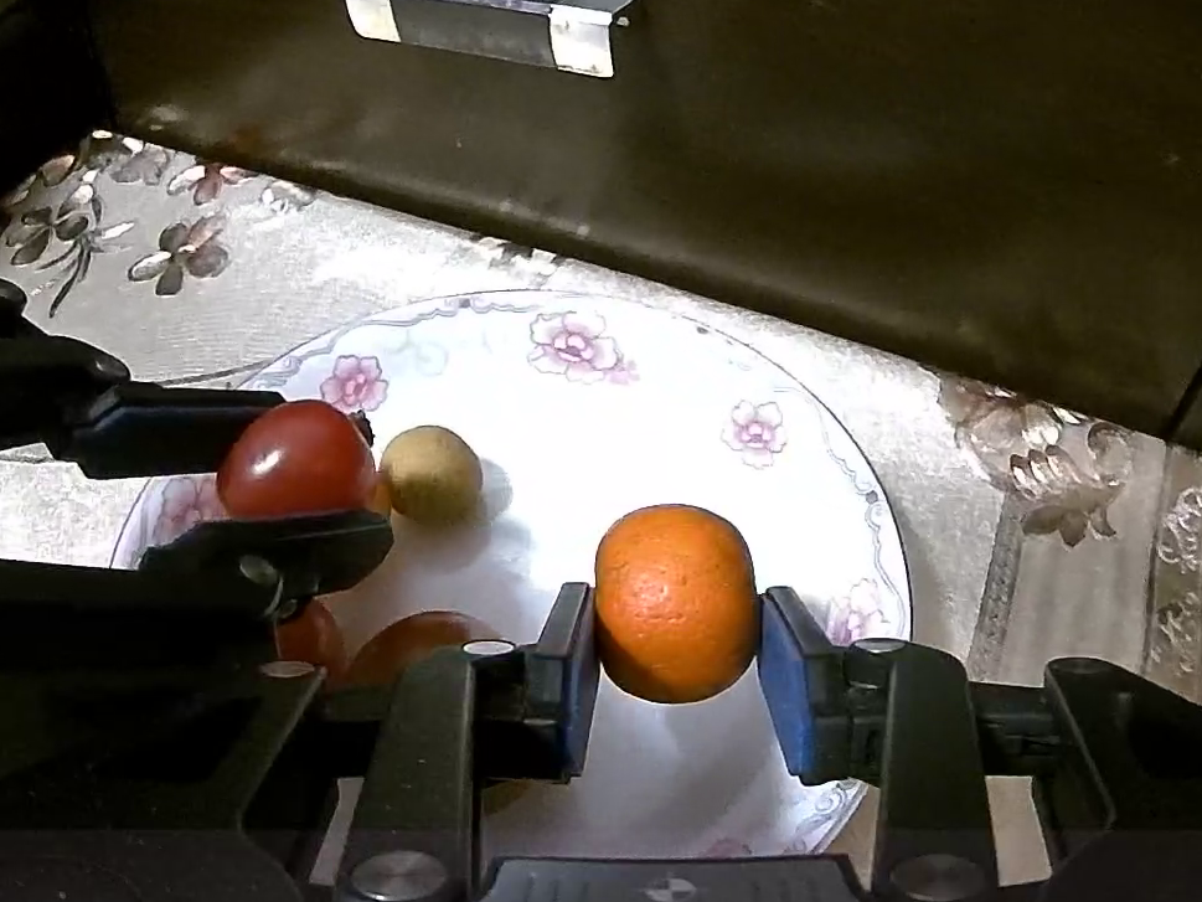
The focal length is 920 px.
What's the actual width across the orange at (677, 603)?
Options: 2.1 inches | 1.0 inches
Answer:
1.0 inches
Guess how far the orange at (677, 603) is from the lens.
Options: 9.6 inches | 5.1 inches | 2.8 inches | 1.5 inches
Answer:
5.1 inches
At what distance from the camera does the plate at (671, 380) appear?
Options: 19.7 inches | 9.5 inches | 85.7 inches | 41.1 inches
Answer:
9.5 inches
